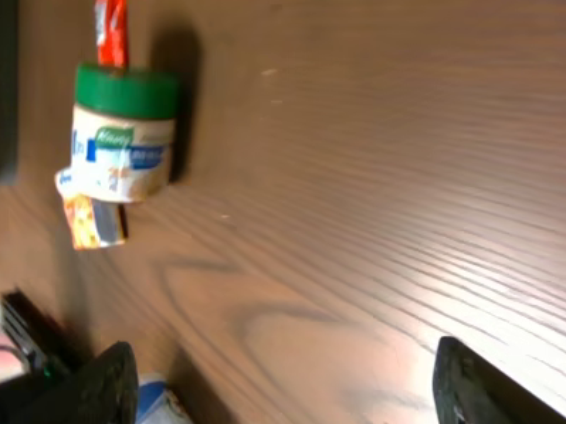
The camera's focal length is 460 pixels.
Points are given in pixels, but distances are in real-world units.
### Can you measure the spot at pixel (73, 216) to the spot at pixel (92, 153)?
13.3 centimeters

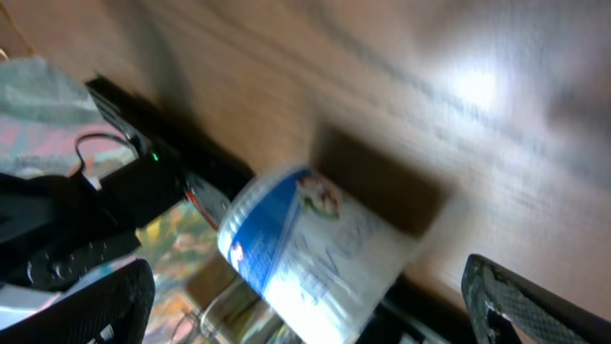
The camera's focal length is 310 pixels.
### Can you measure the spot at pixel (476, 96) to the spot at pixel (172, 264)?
130.5 centimeters

